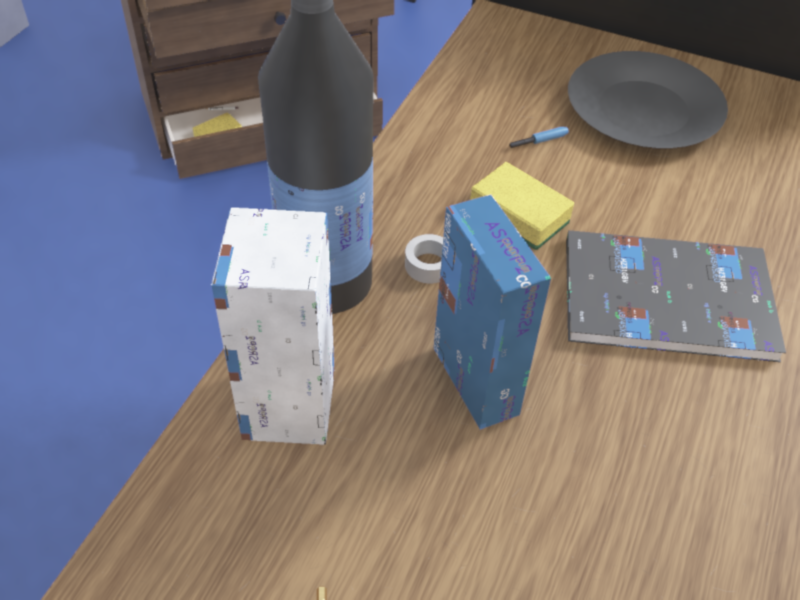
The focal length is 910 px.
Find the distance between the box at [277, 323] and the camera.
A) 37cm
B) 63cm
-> B)
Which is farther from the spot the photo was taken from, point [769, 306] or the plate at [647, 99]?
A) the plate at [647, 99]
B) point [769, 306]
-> A)
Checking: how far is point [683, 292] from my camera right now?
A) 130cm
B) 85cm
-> B)
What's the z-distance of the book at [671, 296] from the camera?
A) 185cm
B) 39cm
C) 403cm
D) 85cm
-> D)
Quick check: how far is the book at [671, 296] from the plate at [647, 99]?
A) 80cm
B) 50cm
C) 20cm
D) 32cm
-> D)
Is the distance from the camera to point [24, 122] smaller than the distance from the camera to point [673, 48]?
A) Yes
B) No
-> B)
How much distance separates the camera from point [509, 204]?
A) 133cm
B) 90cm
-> B)
